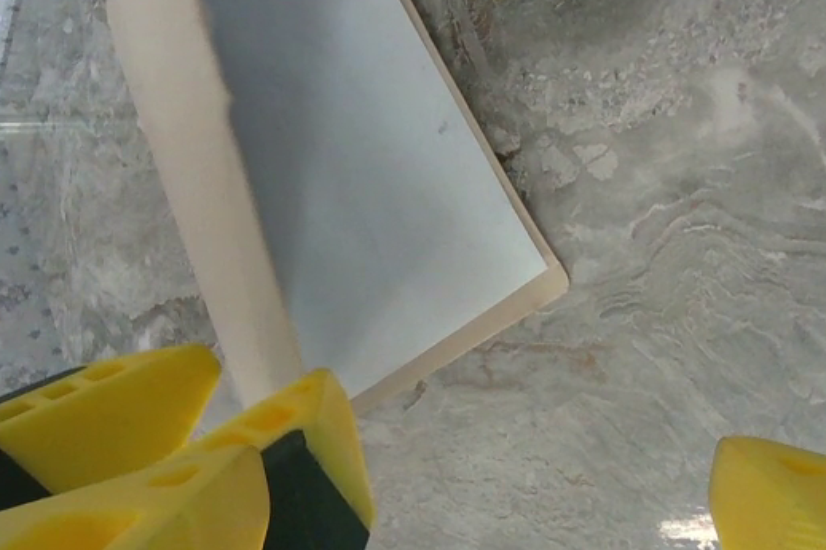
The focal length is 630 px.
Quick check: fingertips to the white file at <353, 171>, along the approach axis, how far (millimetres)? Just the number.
211
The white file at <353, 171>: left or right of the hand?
left
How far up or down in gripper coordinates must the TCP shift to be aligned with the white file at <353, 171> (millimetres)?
27 down
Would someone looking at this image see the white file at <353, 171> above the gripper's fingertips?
yes
